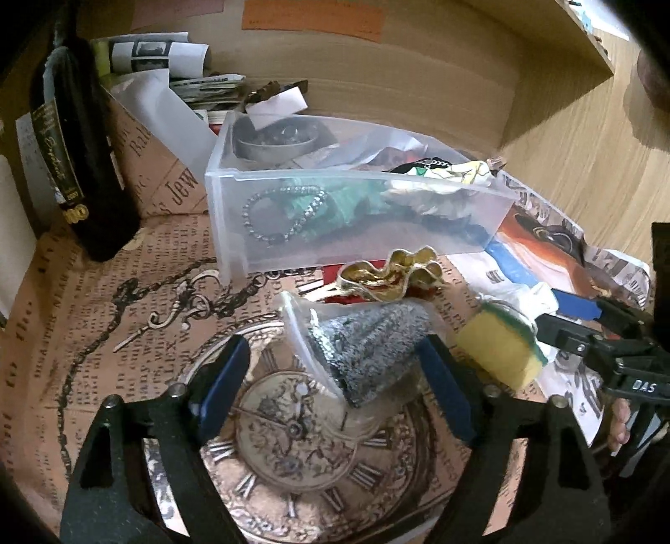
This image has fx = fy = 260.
How far back from the lens is the spot at pixel (384, 74) in inches? Tell me briefly.
Answer: Its depth is about 12.4 inches.
For this image, determine the depth of the gold pouch @ (389, 275). Measure in inches. Tell me briefly.
Answer: 5.0 inches from the camera.
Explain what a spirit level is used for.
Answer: A spirit level is used to check whether a surface is perfectly horizontal or vertical.
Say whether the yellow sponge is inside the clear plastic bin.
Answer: No, the yellow sponge is outside the bin.
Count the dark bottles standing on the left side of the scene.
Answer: one bottle
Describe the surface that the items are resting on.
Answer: brown newsprint-style covering with a clock design
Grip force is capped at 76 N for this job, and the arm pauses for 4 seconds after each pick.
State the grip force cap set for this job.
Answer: The grip force is capped at 76 N.
